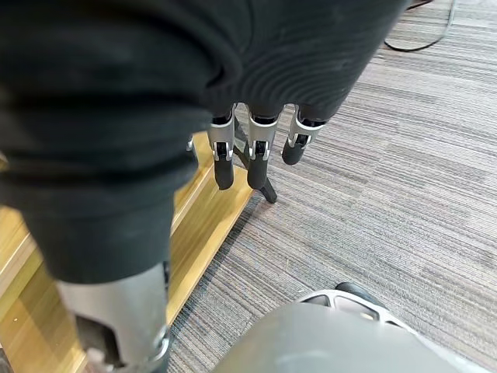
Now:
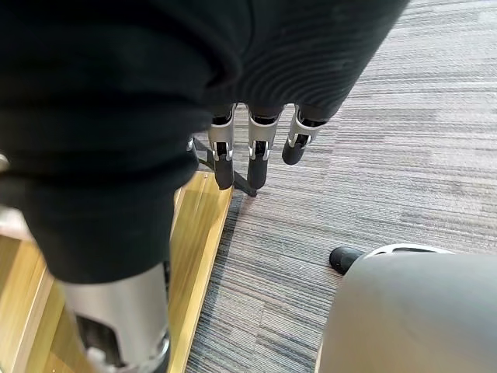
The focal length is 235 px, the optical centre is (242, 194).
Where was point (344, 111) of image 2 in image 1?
[390, 145]
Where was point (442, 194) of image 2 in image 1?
[470, 261]
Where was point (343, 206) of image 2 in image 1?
[363, 241]
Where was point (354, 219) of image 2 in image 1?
[371, 258]
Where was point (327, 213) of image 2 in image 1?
[344, 243]
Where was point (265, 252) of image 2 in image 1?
[267, 263]
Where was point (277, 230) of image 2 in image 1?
[286, 245]
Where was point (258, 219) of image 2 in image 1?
[269, 227]
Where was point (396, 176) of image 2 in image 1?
[427, 227]
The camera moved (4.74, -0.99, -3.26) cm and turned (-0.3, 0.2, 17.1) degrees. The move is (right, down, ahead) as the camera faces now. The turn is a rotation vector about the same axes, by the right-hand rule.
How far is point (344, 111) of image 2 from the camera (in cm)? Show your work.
Match in image 1: (390, 145)
Lens distortion: small
With the camera's turn undone = (390, 145) rotated by (0.3, -0.2, -17.1) degrees = (368, 103)
Parallax in x = 368 - 344 = 24 px
Pixels from centre = 368 - 242 = 126 px
Depth = (focal length × move right - pixels from centre × move ahead) / parallax = (235 × 4.74 - 126 × (-3.26)) / 24 = (1113.9 - (-410.76)) / 24 = 1524.66 / 24 = 63.5 cm
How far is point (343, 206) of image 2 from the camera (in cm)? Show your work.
Match in image 1: (363, 241)
Lens distortion: small
With the camera's turn undone = (363, 241) rotated by (0.3, -0.2, -17.1) degrees = (370, 202)
Parallax in x = 370 - 343 = 27 px
Pixels from centre = 370 - 242 = 128 px
Depth = (focal length × move right - pixels from centre × move ahead) / parallax = (235 × 4.74 - 128 × (-3.26)) / 27 = (1113.9 - (-417.28)) / 27 = 1531.18 / 27 = 56.7 cm
